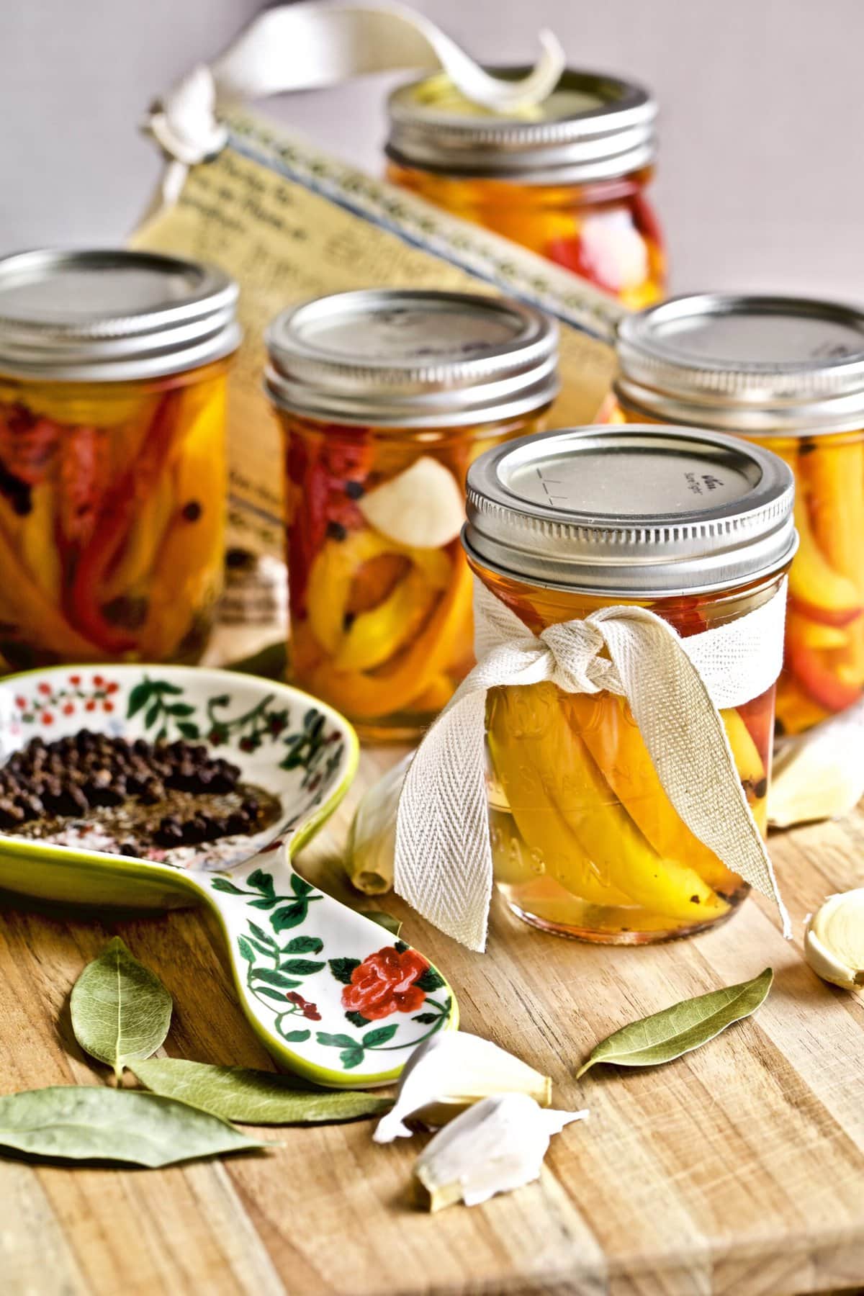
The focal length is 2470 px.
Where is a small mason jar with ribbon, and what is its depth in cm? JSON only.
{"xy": [609, 691], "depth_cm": 54.2}
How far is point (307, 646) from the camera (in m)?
0.672
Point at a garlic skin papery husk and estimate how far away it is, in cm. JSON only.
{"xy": [456, 1082], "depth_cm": 51.0}
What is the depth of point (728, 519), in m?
0.537
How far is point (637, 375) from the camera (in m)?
0.644
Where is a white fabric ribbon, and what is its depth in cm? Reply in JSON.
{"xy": [659, 717], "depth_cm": 53.6}
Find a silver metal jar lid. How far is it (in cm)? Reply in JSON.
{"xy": [631, 511], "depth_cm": 55.4}
